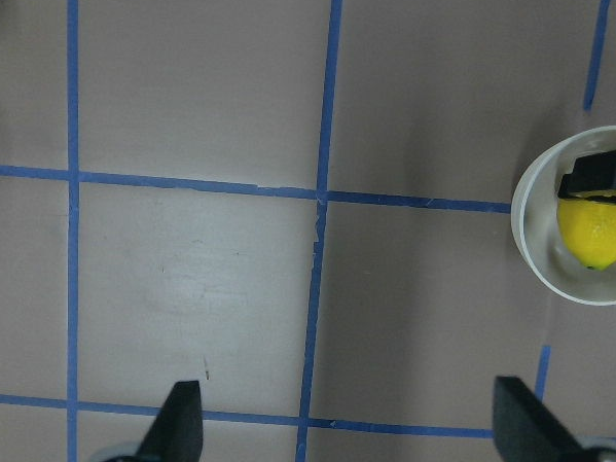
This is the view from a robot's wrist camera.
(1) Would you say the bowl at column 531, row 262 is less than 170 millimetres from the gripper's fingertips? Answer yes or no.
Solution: no
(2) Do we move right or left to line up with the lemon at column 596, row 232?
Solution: right
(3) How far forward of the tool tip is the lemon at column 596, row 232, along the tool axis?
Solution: 0.245 metres
